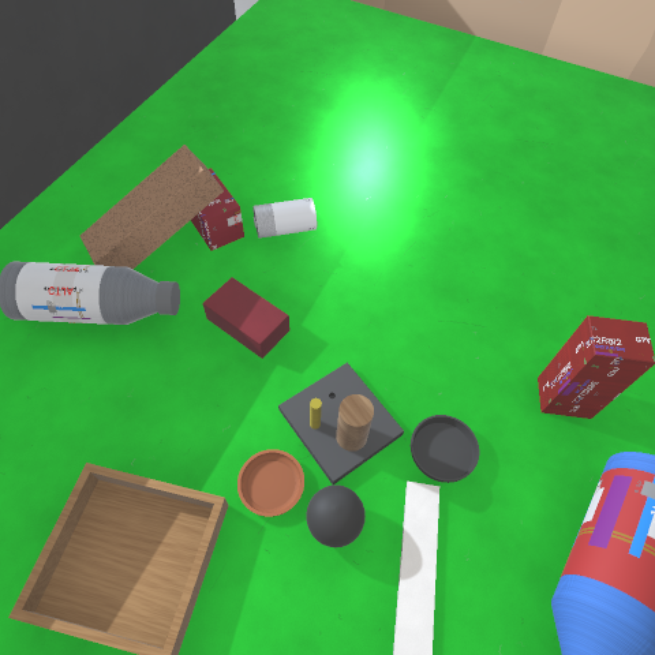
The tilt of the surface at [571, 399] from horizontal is 90°.
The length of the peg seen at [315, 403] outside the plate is 41 millimetres.
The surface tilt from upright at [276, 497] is 90°.
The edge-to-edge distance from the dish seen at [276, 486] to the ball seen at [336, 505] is 12 millimetres.
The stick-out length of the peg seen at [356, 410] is 52 millimetres.
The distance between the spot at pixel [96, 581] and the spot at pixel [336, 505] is 177 millimetres.
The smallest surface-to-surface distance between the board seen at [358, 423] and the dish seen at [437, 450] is 7 millimetres.
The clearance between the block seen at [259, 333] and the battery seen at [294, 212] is 66 millimetres.
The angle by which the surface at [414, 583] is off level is 0°.
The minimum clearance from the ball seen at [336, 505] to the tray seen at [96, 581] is 61 millimetres.
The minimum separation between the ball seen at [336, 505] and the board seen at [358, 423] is 9 millimetres.
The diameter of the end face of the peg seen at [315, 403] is 9 millimetres.
